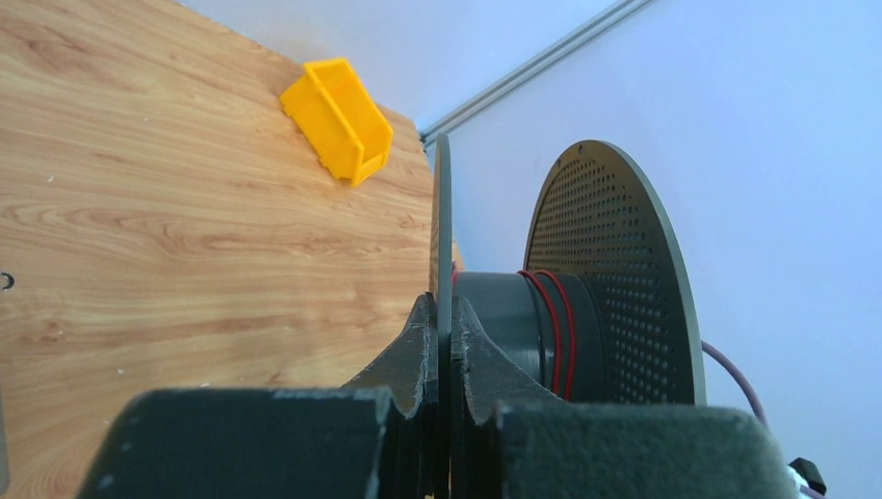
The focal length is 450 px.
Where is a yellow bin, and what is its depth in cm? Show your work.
Pixel: (329, 106)
Endpoints: (305, 71), (376, 170)
Size in the image = sqrt((376 - 305)^2 + (170 - 71)^2) = 122 px
Real size: about 18.1 cm
Depth = focal length * real size / size in the image = 450 * 18.1 / 122 = 66.8 cm
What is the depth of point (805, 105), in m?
0.728
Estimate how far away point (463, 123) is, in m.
1.052
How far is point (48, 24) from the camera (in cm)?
43.0
